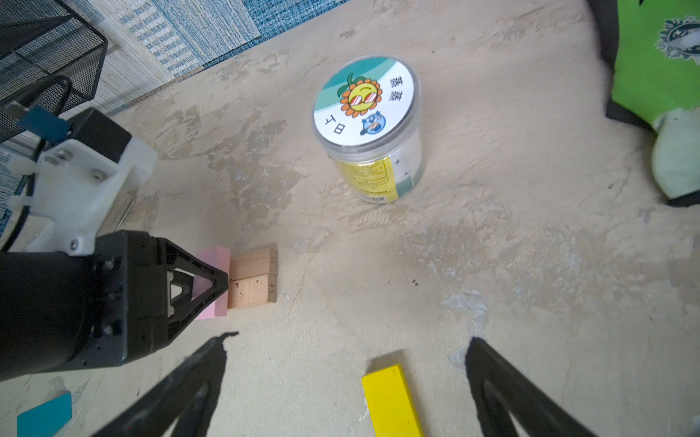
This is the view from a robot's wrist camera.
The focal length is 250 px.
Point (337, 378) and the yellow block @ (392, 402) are 5.0 centimetres apart.
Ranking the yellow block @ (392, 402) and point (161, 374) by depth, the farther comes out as point (161, 374).
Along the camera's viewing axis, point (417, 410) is 17.7 centimetres out.
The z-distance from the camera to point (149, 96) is 48.9 centimetres.
